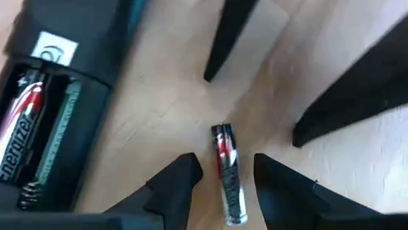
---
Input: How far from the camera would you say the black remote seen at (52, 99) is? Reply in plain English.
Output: The camera is separated from the black remote seen at (52, 99) by 80 mm.
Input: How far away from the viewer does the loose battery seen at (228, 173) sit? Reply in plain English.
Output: Seen from the camera, the loose battery seen at (228, 173) lies at a depth of 103 mm.
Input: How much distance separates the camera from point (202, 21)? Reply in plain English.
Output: Point (202, 21) appears at a camera distance of 116 mm.
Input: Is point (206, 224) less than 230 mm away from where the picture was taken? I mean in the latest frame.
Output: yes
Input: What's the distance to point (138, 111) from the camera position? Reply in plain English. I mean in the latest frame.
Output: Seen from the camera, point (138, 111) lies at a depth of 102 mm.
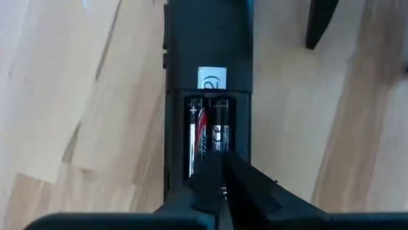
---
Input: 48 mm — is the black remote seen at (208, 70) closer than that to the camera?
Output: no
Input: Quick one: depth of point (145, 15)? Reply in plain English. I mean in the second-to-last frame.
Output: Seen from the camera, point (145, 15) lies at a depth of 110 mm.
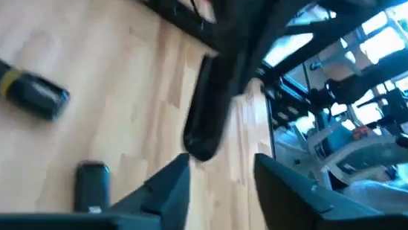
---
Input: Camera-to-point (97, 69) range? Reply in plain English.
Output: The depth of point (97, 69) is 403 mm.
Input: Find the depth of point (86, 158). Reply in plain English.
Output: From where the picture was taken, point (86, 158) is about 329 mm away.
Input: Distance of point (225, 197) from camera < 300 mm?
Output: no
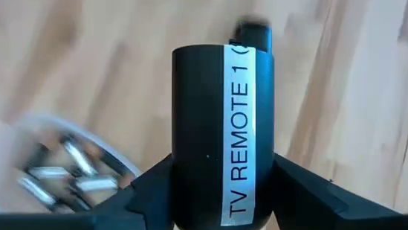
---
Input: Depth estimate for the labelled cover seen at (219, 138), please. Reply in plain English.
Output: The distance between the lens and the labelled cover seen at (219, 138) is 82 mm.
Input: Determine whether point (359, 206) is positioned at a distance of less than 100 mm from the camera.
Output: yes
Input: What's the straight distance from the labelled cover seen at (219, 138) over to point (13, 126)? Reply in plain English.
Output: The straight-line distance between the labelled cover seen at (219, 138) and point (13, 126) is 263 mm.
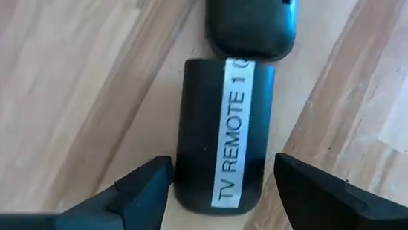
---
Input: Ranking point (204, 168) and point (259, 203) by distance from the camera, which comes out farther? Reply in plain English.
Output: Of point (204, 168) and point (259, 203), the one with the larger depth is point (259, 203).
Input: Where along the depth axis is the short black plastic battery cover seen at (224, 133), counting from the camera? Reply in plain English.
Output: The short black plastic battery cover seen at (224, 133) has a depth from the camera of 93 mm.
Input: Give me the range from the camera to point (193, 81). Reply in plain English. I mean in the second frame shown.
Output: Looking through the camera, point (193, 81) is about 97 mm away.
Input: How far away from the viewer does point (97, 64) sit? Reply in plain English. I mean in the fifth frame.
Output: From the look of it, point (97, 64) is 101 mm from the camera.
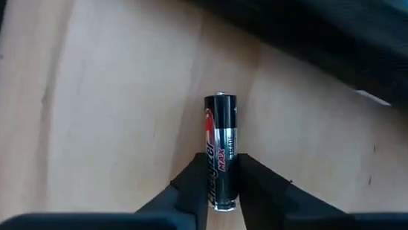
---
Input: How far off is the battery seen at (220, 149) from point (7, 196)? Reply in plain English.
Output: Between point (7, 196) and the battery seen at (220, 149), the distance is 109 mm.
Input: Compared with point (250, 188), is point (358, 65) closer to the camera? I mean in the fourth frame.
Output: no
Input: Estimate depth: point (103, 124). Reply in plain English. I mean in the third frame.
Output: Point (103, 124) sits 368 mm from the camera.
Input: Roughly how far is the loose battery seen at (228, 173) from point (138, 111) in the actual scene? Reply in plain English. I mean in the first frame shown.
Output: The direct distance between the loose battery seen at (228, 173) and point (138, 111) works out to 46 mm.
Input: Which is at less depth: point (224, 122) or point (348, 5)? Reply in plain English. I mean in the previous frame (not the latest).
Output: For point (224, 122) versus point (348, 5), closer to the camera is point (224, 122).
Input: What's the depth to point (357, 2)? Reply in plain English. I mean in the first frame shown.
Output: Point (357, 2) sits 139 mm from the camera.
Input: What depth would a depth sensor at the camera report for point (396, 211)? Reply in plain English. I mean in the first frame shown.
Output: Measured from the camera, point (396, 211) is 122 mm away.
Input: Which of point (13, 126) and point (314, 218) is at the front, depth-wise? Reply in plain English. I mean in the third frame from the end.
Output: Comparing point (13, 126) and point (314, 218), the smaller distance from the camera belongs to point (314, 218).
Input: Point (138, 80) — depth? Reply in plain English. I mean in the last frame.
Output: The depth of point (138, 80) is 120 mm.
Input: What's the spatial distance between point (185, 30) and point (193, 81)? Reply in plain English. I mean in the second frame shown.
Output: The distance of point (185, 30) from point (193, 81) is about 21 mm.
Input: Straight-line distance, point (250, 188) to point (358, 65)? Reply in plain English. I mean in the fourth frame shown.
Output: As the crow flies, point (250, 188) to point (358, 65) is 276 mm.
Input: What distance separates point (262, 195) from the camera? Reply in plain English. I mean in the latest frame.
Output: The camera sees point (262, 195) at a depth of 71 mm.
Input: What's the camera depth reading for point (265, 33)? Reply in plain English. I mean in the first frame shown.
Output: The distance from the camera to point (265, 33) comes out to 122 mm.
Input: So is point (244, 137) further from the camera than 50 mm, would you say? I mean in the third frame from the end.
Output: yes
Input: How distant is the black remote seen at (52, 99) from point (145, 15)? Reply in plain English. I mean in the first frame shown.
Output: The distance from point (145, 15) to the black remote seen at (52, 99) is 56 mm.
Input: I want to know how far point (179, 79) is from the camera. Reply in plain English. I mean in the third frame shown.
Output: Seen from the camera, point (179, 79) lies at a depth of 533 mm.
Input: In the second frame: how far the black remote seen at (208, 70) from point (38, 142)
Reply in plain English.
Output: A straight line from the black remote seen at (208, 70) to point (38, 142) would be 91 mm long.
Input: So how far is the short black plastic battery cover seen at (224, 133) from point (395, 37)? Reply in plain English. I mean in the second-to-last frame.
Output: Measured in 3D, the distance from the short black plastic battery cover seen at (224, 133) to point (395, 37) is 110 mm.
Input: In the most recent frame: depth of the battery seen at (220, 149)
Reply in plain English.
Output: From the lens, the battery seen at (220, 149) is about 99 mm away.
